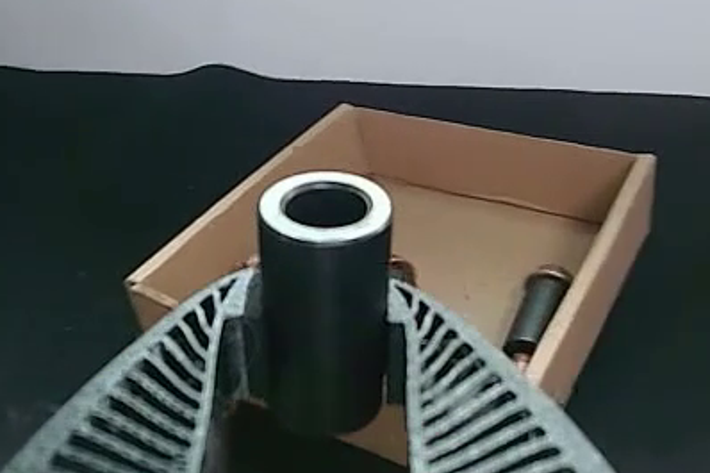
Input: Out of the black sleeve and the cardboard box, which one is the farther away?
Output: cardboard box
